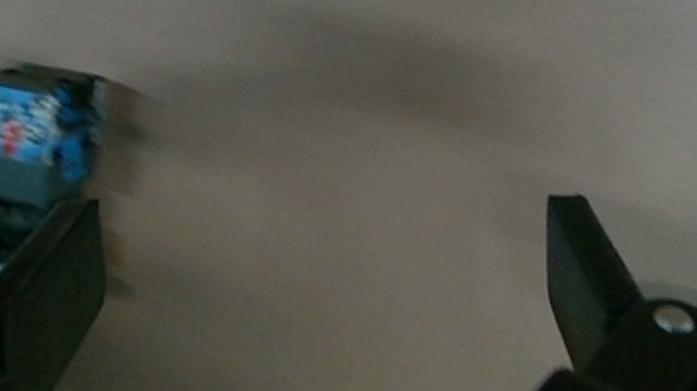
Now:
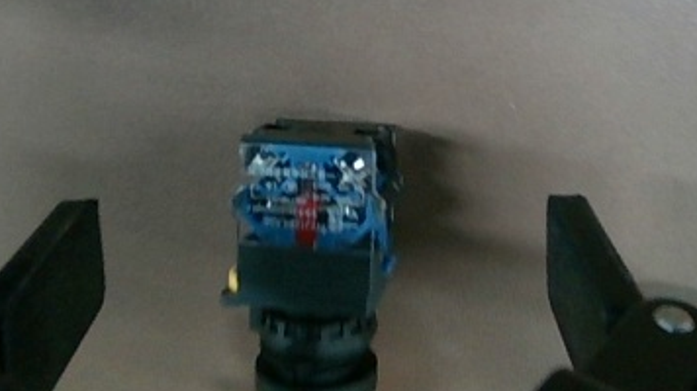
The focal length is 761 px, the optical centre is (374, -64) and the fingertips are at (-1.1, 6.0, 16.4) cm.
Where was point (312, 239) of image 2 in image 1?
[9, 151]
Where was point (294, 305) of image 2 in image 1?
out of view
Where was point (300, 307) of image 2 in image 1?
[1, 195]
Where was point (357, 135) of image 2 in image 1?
[57, 83]
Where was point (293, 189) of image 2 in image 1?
[1, 117]
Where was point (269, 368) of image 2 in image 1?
out of view
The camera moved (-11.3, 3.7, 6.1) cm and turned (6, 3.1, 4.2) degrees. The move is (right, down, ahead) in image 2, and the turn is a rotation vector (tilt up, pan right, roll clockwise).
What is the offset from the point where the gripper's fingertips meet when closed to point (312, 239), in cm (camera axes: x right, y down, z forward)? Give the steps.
Match in image 1: (9, 151)
Lens distortion: small
Without the rotation = (9, 151) rotated by (-6, -3.1, -4.2) degrees = (-37, 278)
Shift in x = -37 - 312 = -349 px
Pixels from centre = -37 - 374 = -411 px
Depth = (focal length * move right - pixels from centre * move ahead) / shift = (761 * (-11.3) - (-411) * 6.1) / (-349) = (-8599.3 - (-2507.1)) / (-349) = -6092.2 / (-349) = 17.5 cm
Right of the camera = (x - centre x) * depth / focal length = (312 - 374) * 17.5 / 761 = -1.4 cm
Down from the camera = (y - centre y) * depth / focal length = (239 - (-64)) * 17.5 / 761 = 7.0 cm
Offset = (right, down, depth) - fingertips = (-1.4, 7.0, 17.5) - (-1.1, 6.0, 16.4) = (-0.3, 1.0, 1.1) cm
Between the fingers? maybe
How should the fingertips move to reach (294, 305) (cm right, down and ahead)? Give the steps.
Match in image 1: out of view, so can't triangulate
Estimated depth ≈ 17.3 cm
Right of the camera = (x - centre x) * depth / focal length = (294 - 374) * 17.3 / 761 = -1.8 cm
Down from the camera = (y - centre y) * depth / focal length = (305 - (-64)) * 17.3 / 761 = 8.4 cm
Offset = (right, down, depth) - fingertips = (-1.8, 8.4, 17.3) - (-1.1, 6.0, 16.4) = (-0.7, 2.4, 0.9) cm
Between the fingers? no
